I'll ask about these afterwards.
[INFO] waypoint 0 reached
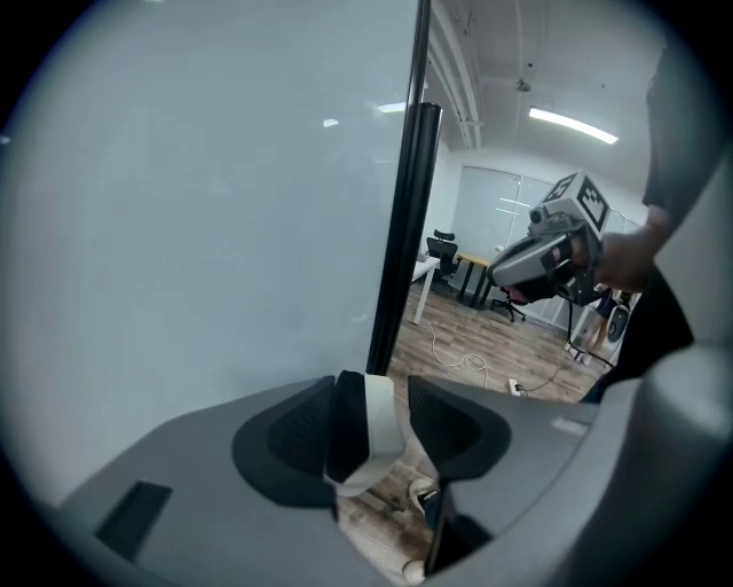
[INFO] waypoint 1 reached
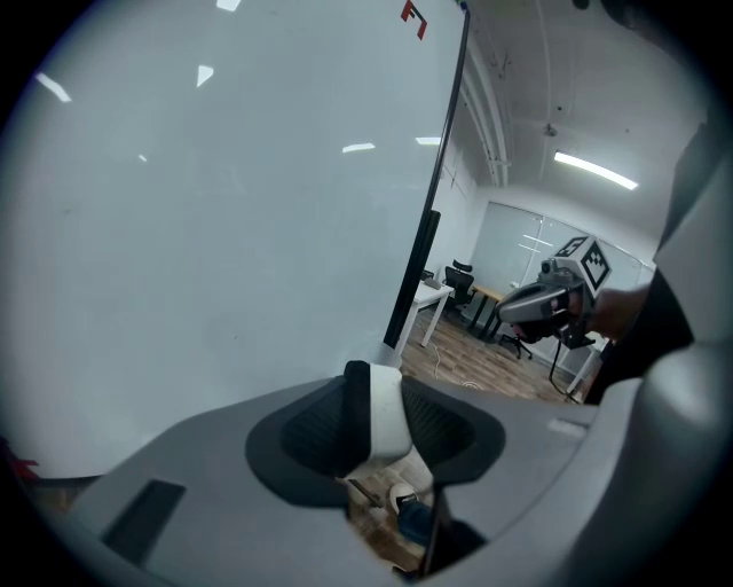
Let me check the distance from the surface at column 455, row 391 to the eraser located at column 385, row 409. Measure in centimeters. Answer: The distance is about 4.1 cm.
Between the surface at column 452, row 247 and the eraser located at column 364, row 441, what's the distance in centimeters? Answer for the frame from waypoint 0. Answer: approx 280.2 cm
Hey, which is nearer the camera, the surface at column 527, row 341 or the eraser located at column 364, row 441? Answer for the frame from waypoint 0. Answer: the eraser located at column 364, row 441
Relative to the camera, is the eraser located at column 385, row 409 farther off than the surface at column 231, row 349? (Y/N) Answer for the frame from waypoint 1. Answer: N
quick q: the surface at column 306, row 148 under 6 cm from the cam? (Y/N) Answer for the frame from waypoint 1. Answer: N
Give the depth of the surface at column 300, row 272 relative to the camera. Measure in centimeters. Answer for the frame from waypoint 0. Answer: The depth is 7.3 cm.
